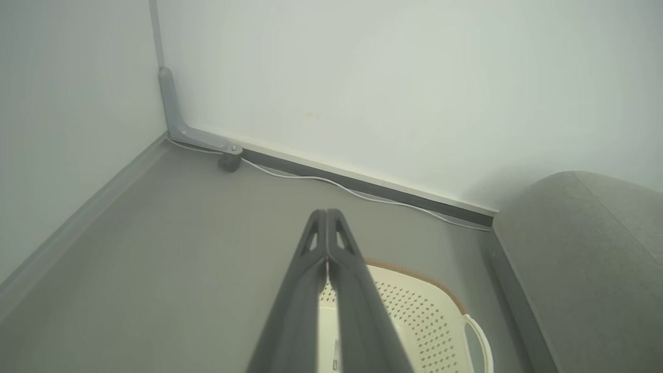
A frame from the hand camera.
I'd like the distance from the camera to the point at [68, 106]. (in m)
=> 0.401 meters.
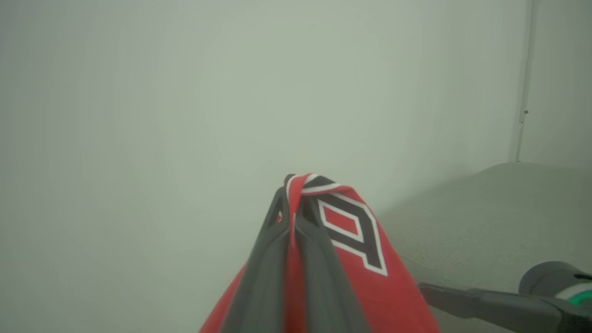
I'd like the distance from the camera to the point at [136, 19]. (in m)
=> 0.410 meters.
